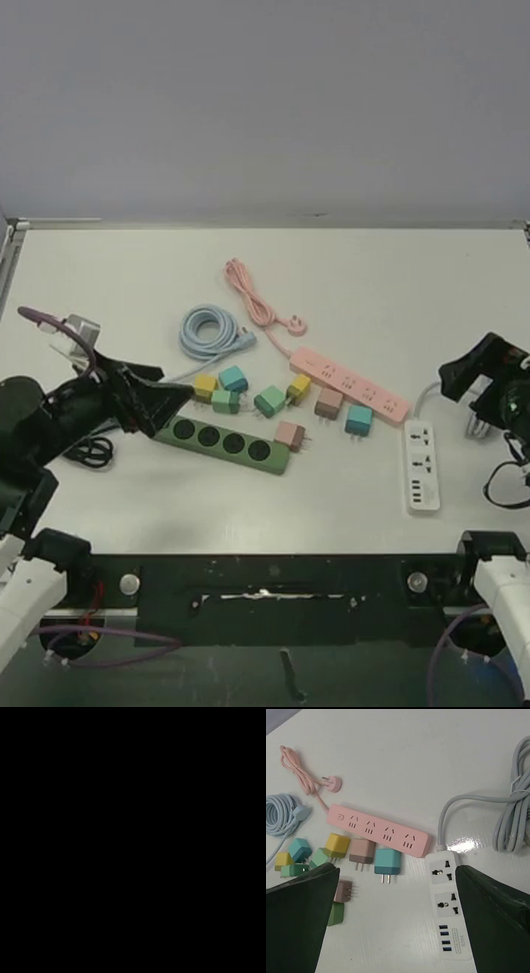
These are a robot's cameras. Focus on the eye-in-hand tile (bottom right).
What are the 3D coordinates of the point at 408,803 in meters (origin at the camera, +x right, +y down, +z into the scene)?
(0.019, -0.071, 0.405)

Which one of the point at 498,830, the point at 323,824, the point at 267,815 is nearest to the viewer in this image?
the point at 498,830

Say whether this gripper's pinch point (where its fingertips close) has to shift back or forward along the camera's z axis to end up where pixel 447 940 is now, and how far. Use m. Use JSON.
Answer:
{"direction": "forward", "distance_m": 0.167}

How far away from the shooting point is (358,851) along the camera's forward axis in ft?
1.346

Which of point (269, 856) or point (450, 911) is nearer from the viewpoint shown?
point (450, 911)

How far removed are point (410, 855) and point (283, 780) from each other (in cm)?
43.9

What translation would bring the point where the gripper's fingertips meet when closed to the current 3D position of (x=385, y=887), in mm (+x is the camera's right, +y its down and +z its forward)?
(-22, 68, 256)

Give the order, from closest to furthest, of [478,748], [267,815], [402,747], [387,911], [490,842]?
[490,842] → [478,748] → [387,911] → [402,747] → [267,815]

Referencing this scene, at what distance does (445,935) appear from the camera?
12.56 inches

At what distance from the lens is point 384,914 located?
0.399 m

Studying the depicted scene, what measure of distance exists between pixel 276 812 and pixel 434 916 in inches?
18.56

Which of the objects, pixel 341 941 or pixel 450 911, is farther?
pixel 341 941

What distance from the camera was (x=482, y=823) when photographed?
0.341 m

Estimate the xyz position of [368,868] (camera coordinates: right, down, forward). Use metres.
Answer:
(-0.058, 0.054, 0.427)

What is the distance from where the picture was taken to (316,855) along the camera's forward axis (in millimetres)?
458

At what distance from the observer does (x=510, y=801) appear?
11.42 inches

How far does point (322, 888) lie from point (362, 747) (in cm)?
42.3

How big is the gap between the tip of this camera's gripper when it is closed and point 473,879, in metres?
0.055

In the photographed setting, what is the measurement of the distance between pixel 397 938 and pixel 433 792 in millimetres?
267

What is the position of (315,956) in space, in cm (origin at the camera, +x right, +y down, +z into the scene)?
(-4.3, 6.0, 11.2)

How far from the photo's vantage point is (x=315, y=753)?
1.760 feet

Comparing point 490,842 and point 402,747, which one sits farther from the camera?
point 402,747

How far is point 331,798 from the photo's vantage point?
49.3 centimetres

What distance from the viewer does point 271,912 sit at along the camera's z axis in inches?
2.85

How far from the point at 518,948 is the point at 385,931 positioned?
0.355 metres

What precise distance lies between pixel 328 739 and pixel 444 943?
50.5cm

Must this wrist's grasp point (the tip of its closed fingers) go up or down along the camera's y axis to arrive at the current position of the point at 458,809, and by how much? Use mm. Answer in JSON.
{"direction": "up", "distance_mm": 70}
